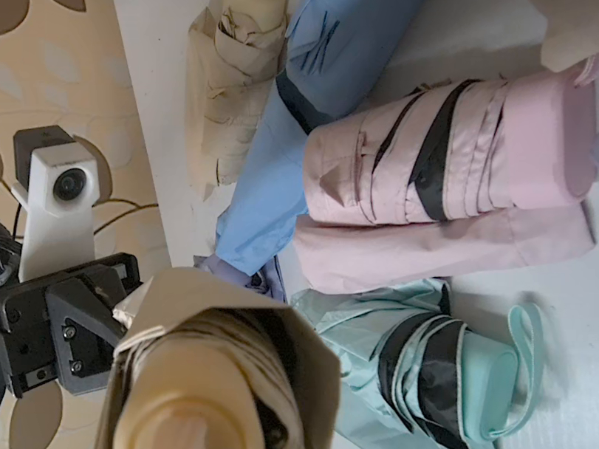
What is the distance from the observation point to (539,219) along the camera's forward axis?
0.904ft

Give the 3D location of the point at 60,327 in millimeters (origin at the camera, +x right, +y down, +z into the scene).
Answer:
(-142, 56, 269)

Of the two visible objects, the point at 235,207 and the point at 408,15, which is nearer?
the point at 408,15

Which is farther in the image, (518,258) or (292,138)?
(292,138)

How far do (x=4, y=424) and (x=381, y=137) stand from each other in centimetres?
75.2

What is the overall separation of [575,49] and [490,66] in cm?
6.2

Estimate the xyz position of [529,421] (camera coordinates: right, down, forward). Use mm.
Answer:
(122, 104, 303)

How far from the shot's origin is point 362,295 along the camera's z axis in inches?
14.27

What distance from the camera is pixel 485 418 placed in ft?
0.96

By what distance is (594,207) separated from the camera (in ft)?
0.86

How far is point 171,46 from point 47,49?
1.018 ft

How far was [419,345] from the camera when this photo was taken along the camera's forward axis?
31.0 cm

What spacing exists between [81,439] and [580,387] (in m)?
0.77

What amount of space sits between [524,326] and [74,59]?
77.3cm

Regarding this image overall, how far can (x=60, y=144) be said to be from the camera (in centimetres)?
27.8

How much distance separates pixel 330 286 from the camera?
0.35 metres

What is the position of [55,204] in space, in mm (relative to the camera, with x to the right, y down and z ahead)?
(-142, -12, 270)

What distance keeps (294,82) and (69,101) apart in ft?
1.93

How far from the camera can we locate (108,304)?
28.3cm

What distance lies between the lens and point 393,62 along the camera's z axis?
339 mm

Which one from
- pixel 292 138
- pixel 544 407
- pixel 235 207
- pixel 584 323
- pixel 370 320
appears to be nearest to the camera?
pixel 584 323

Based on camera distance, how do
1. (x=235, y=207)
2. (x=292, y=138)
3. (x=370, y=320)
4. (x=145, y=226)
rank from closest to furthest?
(x=370, y=320) → (x=292, y=138) → (x=235, y=207) → (x=145, y=226)
